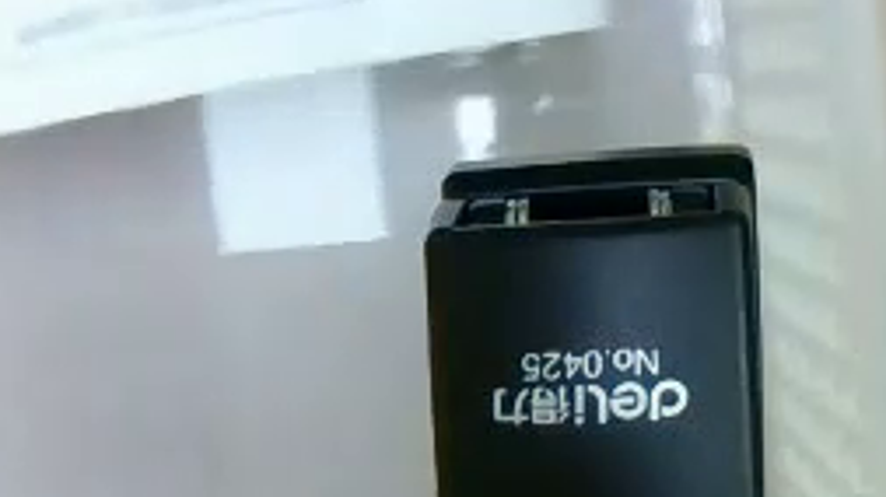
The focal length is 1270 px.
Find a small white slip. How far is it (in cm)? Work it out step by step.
Location: (292, 173)
Edges: (211, 172), (378, 153)
Apparent size = sqrt((378 - 211)^2 + (172 - 153)^2) = 168 px
True size: about 3.6 cm
Distance from the camera = focal length * true size / apparent size = 1270 * 3.6 / 168 = 27.2 cm
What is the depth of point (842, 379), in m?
0.213
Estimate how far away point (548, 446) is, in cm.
10.3
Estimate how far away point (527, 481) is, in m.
0.103
